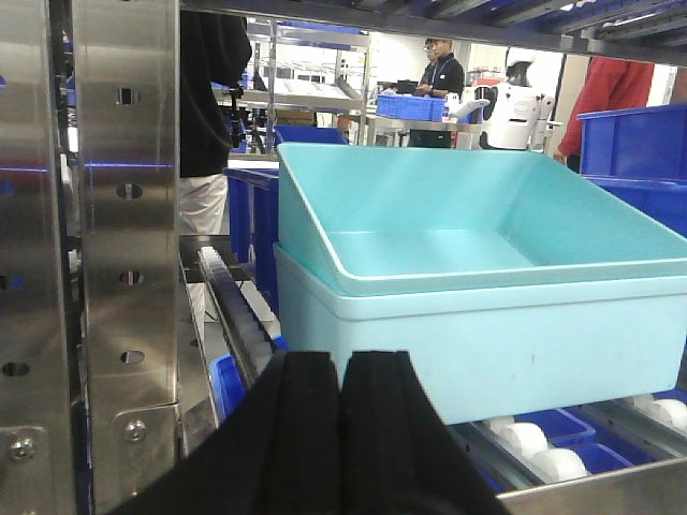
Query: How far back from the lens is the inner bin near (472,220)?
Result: About 61.5 cm
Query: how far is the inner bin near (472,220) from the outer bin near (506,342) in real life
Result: About 24.5 cm
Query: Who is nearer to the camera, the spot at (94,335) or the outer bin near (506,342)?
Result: The spot at (94,335)
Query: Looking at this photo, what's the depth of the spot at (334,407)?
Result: About 9.6 cm
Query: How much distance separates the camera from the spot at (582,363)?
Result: About 42.7 cm
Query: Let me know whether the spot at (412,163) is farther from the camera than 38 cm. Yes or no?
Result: Yes
